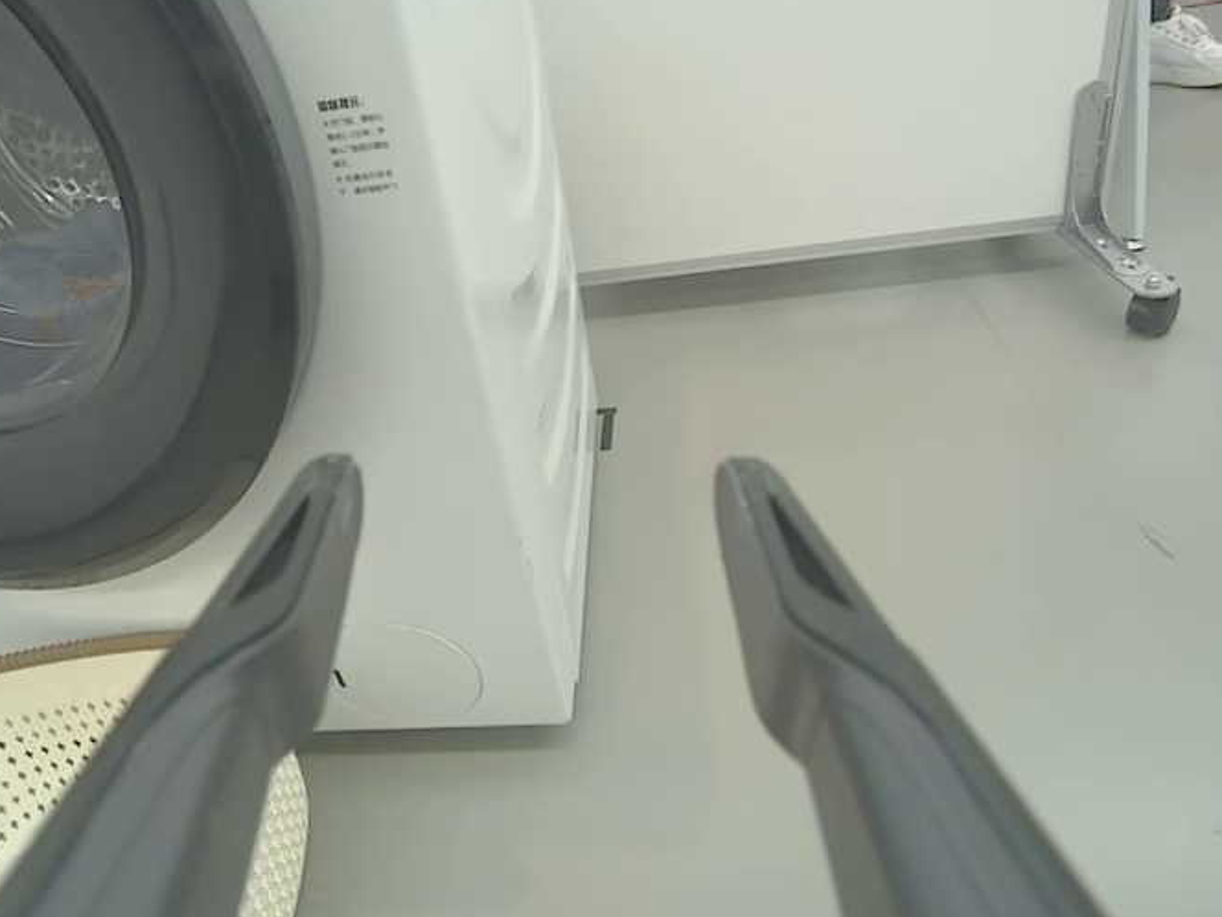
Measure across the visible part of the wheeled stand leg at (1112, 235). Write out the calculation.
Actual span ≈ 26.1 cm
Edges: (1073, 122), (1147, 336)
Span in pixels = √((1147 − 1073)² + (336 − 122)²) = 226 px
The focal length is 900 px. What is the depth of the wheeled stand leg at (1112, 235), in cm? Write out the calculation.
Depth = focal length × actual span ÷ span in pixels = 900 × 26.1 ÷ 226 = 103.9 cm
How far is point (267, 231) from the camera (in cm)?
41.7
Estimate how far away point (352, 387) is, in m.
0.499
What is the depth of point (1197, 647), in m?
0.636
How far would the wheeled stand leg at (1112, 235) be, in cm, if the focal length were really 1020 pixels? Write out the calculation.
Depth = focal length × actual span ÷ span in pixels = 1020 × 26.1 ÷ 226 = 117.8 cm
